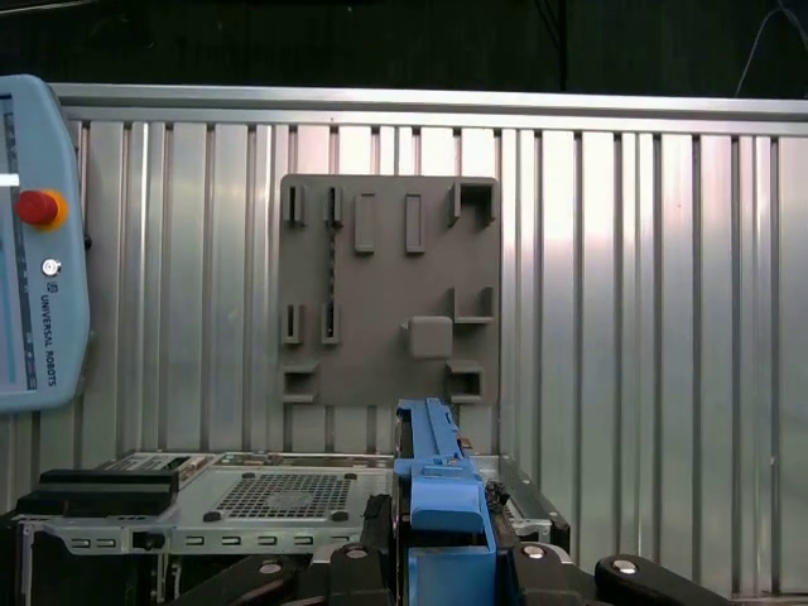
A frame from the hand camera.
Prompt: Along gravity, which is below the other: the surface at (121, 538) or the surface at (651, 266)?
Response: surface at (651, 266)

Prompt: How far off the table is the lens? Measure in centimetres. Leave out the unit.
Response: 47.7

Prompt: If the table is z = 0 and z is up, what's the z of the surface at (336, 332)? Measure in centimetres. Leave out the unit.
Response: 2.8

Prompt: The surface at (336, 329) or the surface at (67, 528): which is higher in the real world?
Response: surface at (67, 528)

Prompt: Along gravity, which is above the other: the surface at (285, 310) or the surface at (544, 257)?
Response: surface at (285, 310)

